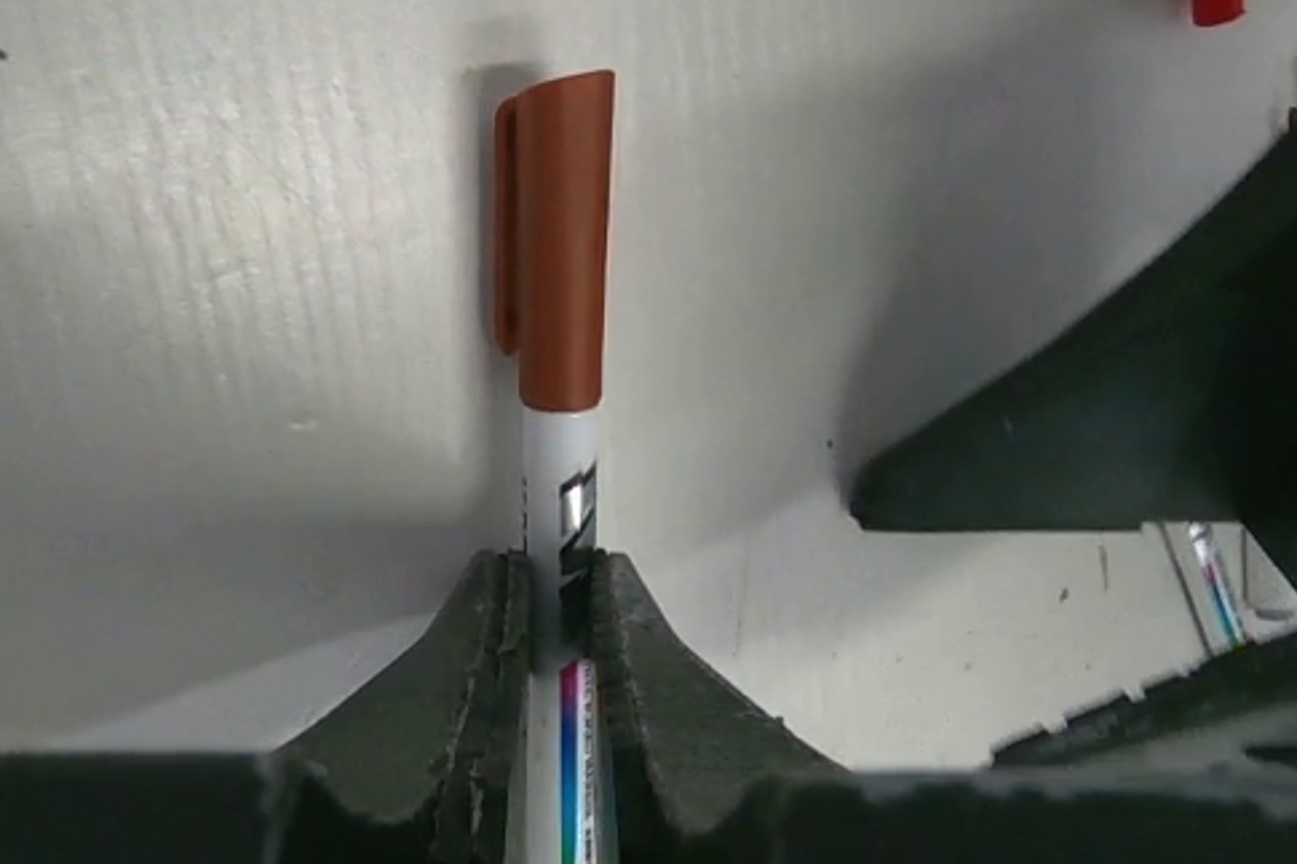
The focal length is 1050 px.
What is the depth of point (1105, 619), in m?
0.26
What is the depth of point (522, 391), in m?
0.14
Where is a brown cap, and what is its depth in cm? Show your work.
Pixel: (552, 129)
Edge pixels: (547, 410), (555, 81)
Size in pixels = √((555 − 547)² + (410 − 81)²) = 329 px
True size ≈ 4.0 cm
Distance from the camera = focal length × true size ÷ size in pixels = 1050 × 4.0 ÷ 329 = 12.8 cm
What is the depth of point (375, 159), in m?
0.13
